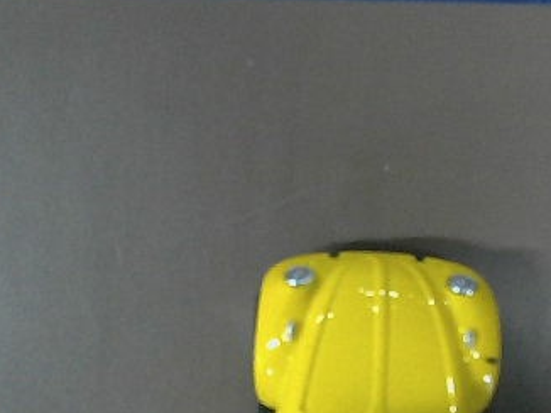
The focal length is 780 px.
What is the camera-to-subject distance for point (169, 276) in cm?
17.5

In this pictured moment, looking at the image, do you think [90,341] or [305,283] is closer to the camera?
[305,283]

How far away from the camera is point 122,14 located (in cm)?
17.5

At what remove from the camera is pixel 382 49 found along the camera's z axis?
171 millimetres

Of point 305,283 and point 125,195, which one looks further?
point 125,195

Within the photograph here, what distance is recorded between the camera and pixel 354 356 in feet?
0.46

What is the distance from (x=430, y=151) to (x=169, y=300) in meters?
0.07

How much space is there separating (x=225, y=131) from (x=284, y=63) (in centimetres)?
1.9

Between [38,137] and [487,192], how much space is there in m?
0.10

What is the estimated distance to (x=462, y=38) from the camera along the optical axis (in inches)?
6.68

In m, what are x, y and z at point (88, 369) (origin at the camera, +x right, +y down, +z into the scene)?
(-0.042, 0.037, 0.177)

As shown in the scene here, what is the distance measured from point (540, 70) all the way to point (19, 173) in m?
0.12

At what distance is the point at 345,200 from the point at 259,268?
0.02 metres

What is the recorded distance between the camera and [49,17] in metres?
0.18

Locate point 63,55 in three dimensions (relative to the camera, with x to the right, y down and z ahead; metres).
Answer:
(-0.046, -0.032, 0.176)

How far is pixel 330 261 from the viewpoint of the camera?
15.3cm

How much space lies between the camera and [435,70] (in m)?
0.17

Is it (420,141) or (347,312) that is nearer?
(347,312)

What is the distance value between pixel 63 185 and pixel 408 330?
8.4 cm

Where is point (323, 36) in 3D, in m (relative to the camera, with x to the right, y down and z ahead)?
(0.010, -0.036, 0.172)

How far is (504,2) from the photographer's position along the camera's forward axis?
169 millimetres
